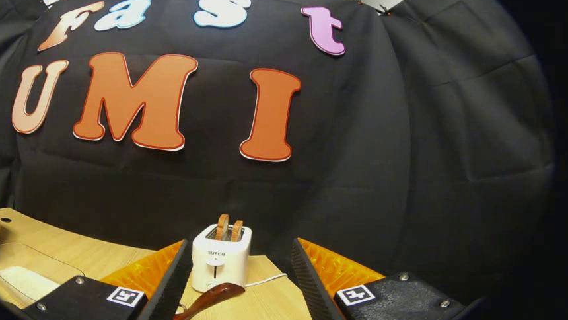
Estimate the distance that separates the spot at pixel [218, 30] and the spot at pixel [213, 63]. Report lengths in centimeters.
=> It's about 15.6 centimeters.
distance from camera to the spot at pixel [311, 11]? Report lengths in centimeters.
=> Approximately 66.9 centimeters.
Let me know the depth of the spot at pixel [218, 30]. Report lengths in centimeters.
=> I'd estimate 53.5 centimeters.
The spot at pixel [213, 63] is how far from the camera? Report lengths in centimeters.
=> About 52.7 centimeters from the camera.
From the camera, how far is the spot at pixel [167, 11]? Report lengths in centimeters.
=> Looks like 47.5 centimeters.
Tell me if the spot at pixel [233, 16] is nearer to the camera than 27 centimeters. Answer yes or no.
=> no
